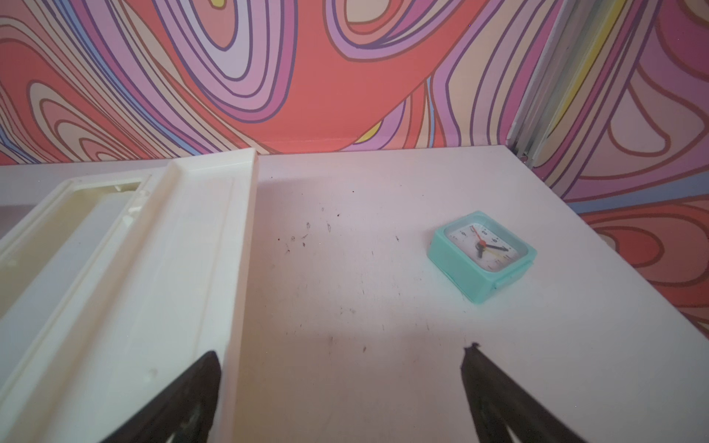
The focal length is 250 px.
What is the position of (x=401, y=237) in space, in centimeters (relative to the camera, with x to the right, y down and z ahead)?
(6.0, 1.7, 26.4)

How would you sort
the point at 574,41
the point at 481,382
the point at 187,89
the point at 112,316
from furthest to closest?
the point at 187,89 → the point at 574,41 → the point at 112,316 → the point at 481,382

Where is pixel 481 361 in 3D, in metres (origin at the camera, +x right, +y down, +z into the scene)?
(0.048, 0.046, 0.087)

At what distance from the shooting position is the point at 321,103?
1.300ft

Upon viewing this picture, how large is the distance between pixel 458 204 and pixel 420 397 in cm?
21.3

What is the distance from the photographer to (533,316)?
20.2 cm

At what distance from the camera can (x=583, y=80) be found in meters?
0.312

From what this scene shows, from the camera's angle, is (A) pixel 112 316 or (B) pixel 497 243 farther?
(B) pixel 497 243

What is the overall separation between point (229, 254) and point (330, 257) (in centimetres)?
11.3

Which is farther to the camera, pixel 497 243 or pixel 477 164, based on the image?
pixel 477 164

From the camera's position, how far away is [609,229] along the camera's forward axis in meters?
0.282

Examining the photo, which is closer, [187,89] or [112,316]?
[112,316]

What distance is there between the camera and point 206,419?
0.277 feet

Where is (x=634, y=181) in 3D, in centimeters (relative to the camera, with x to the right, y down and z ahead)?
(30.2, -3.8, 25.9)

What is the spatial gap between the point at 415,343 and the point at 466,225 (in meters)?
0.116

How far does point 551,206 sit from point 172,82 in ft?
1.818

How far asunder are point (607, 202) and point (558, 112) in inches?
5.33

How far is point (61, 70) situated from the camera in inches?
14.29

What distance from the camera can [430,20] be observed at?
0.336 metres

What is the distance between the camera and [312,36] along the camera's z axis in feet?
1.130

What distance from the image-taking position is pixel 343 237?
0.869 feet

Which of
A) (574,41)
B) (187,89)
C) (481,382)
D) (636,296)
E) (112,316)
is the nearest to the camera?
(481,382)
